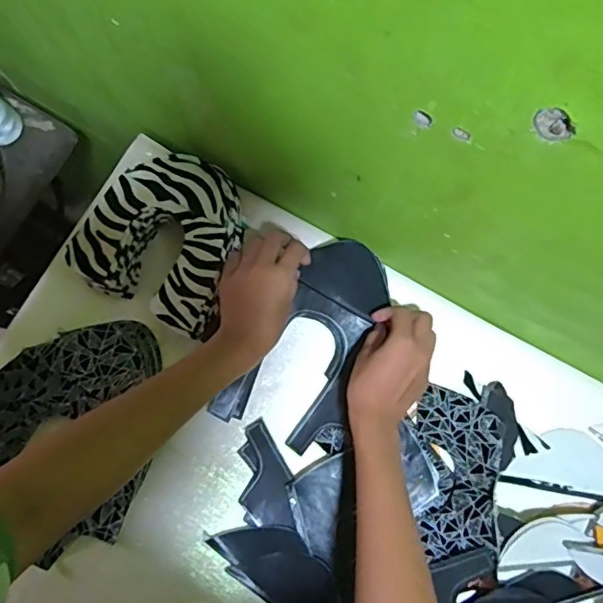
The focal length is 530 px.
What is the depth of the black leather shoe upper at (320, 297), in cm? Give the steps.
Opposite edges: (348, 238), (227, 421)
True size: about 23.6 cm
Size in pixels = sqrt((348 - 227)^2 + (421 - 238)^2) = 219 px
Distance from the camera = focal length * true size / size in pixels = 530 * 23.6 / 219 = 57.1 cm
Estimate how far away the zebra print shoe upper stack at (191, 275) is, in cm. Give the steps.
Opposite edges: (68, 241), (218, 318)
True size: about 17.8 cm
Size in pixels = sqrt((218 - 68)^2 + (318 - 241)^2) = 169 px
Distance from the camera = focal length * true size / size in pixels = 530 * 17.8 / 169 = 55.8 cm
